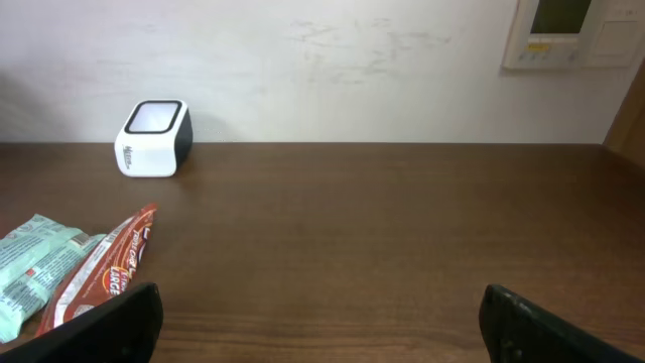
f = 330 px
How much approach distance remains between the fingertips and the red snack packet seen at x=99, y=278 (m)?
0.161 metres
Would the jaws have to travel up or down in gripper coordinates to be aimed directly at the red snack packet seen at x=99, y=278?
down
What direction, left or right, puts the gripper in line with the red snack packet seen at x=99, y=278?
left
